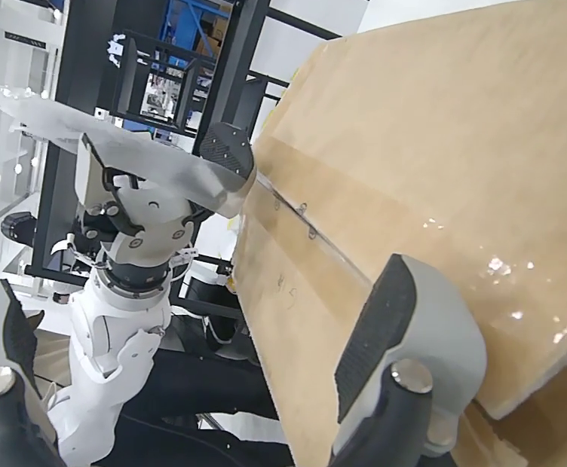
Is the distance from the camera to point (532, 114) greater than the distance to point (445, 34)? Yes or no?
No.
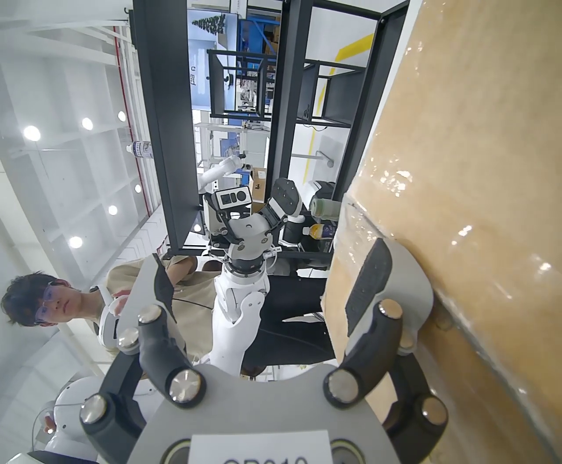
Is the distance from the camera to point (376, 175) greater than the distance to point (274, 396)? Yes or no?
Yes.
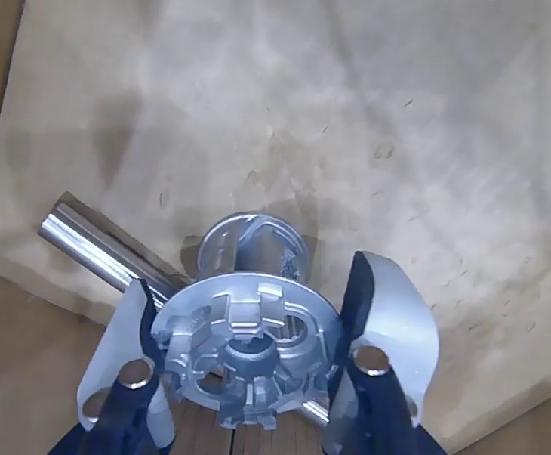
Is the distance from the camera to point (504, 314) greater than the distance to point (23, 87)? Yes or no?
Yes.
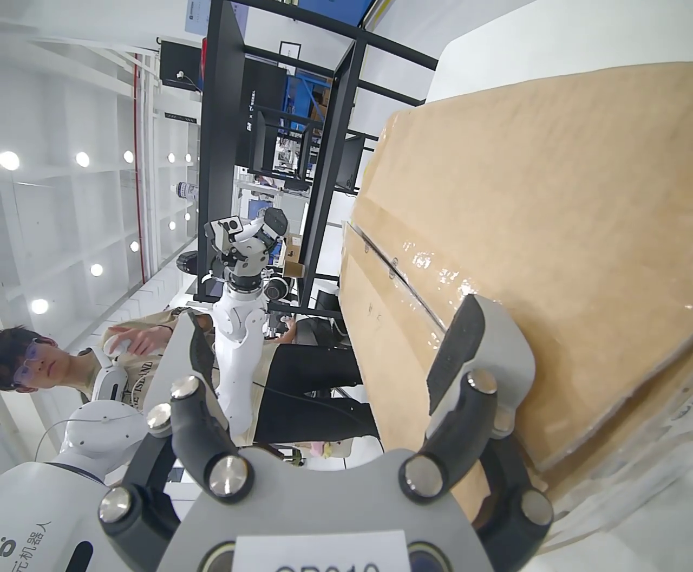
Is the distance from the camera to point (504, 320) greater than the distance to point (276, 366)? Yes or no?
No.
